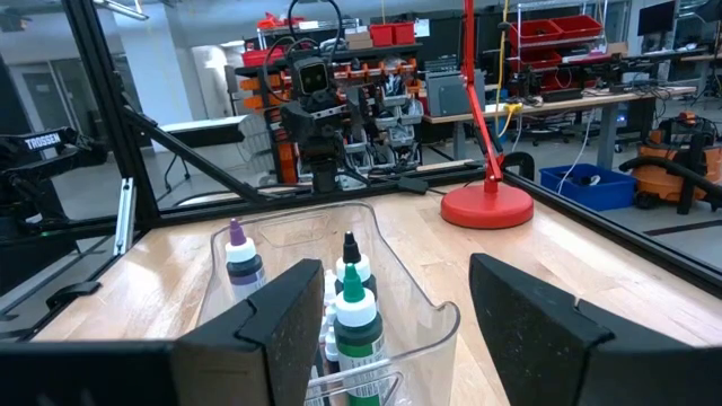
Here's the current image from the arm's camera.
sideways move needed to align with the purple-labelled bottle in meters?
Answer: left by 0.128 m
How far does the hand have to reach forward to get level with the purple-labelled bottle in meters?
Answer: 0.218 m
